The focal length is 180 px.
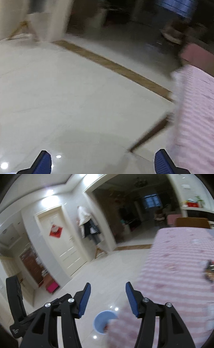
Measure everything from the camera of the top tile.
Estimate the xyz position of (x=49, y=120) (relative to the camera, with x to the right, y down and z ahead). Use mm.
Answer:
(-412, 233, 1189)

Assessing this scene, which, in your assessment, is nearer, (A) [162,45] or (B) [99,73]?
(B) [99,73]

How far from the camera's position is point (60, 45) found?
2413mm

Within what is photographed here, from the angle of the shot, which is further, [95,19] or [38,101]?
[95,19]

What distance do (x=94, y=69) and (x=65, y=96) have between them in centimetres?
68.5

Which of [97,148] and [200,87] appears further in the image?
[97,148]

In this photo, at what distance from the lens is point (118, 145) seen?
1.192 m

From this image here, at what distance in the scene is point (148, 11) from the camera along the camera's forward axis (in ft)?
15.836

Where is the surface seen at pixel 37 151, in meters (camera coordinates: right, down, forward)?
(-0.419, 0.379, 0.950)

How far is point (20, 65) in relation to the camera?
1.688 m

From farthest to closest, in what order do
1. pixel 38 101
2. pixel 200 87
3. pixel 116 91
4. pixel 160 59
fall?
1. pixel 160 59
2. pixel 116 91
3. pixel 38 101
4. pixel 200 87

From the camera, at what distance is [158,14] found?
4774mm

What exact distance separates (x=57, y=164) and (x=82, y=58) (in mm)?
1560

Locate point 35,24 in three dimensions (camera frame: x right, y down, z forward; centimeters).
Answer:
(-102.0, -93.4, 232.0)

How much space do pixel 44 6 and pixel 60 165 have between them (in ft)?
5.878

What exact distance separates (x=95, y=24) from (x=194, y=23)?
2.792m

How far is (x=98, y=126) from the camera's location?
1.301 meters

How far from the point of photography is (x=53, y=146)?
3.350 ft

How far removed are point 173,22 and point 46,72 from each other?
2875 millimetres

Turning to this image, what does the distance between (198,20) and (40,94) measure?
185.56 inches

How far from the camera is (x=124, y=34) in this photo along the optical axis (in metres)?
4.079

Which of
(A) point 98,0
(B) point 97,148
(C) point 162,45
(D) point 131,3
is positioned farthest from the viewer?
(D) point 131,3

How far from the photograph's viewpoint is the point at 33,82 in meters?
1.513
